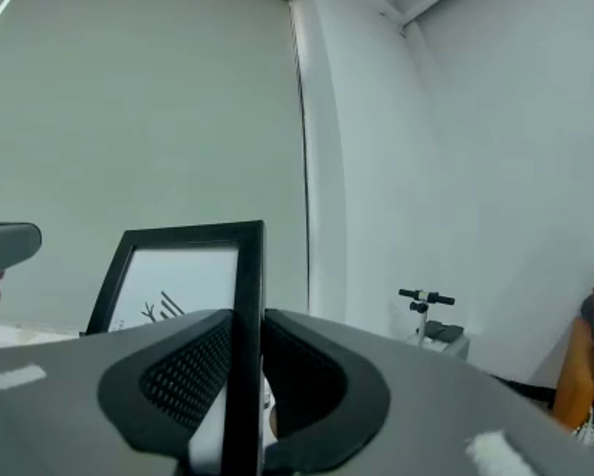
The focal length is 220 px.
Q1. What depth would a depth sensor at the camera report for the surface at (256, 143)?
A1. 81.0 centimeters

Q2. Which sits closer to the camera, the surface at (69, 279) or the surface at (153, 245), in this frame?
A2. The surface at (153, 245)

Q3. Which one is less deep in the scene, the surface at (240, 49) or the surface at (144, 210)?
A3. The surface at (144, 210)

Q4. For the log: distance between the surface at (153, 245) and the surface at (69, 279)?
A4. 73.9 centimeters

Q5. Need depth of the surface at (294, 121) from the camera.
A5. 90.3 centimeters

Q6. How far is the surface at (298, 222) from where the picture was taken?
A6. 91.7 centimeters

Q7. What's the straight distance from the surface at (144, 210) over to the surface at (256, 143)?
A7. 50.7 centimeters

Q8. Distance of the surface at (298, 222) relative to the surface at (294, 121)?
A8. 46.0 centimeters

